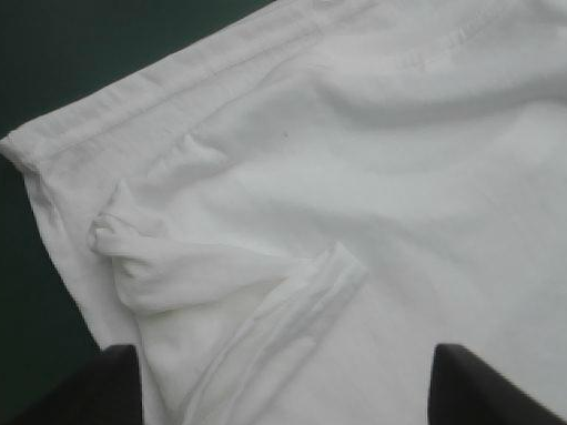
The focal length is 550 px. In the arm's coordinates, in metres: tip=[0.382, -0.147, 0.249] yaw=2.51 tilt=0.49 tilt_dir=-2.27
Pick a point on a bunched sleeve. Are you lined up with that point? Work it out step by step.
Bunched sleeve: pixel (212, 277)
Spot straight below the gripper: (277, 341)
Error right in the picture ≈ -0.031 m
Error up in the picture ≈ 0.032 m
Picture right, in the arm's axes = (cos(yaw), sin(yaw)) = (cos(2.51), sin(2.51)) = (-0.807, 0.590)
Picture up, in the arm's axes = (-sin(yaw), cos(yaw)) = (-0.590, -0.807)
Move = error right × picture right + error up × picture up = -0.031 × (-0.807, 0.590) + 0.032 × (-0.590, -0.807) = (0.006, -0.044) m
New position = tip + move = (0.382, -0.147) + (0.006, -0.044) = (0.388, -0.191) m
Distance to move = √(0.006² + (-0.044)²) = 0.044 m
Lined up (within 0.02 m)? 0.044 ≥ 0.02, so no
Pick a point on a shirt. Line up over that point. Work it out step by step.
Shirt: pixel (434, 199)
Spot straight below the gripper: (277, 341)
Error right in the picture ≈ 0.087 m
Error up in the picture ≈ 0.072 m
Picture right, in the arm's axes = (cos(yaw), sin(yaw)) = (cos(2.51), sin(2.51)) = (-0.807, 0.590)
Picture up, in the arm's axes = (-sin(yaw), cos(yaw)) = (-0.590, -0.807)
Move = error right × picture right + error up × picture up = 0.087 × (-0.807, 0.590) + 0.072 × (-0.590, -0.807) = (-0.113, -0.007) m
New position = tip + move = (0.382, -0.147) + (-0.113, -0.007) = (0.269, -0.154) m
Distance to move = √((-0.113)² + (-0.007)²) = 0.113 m
Lined up before the move (within 0.02 m)? 0.113 ≥ 0.02, so no
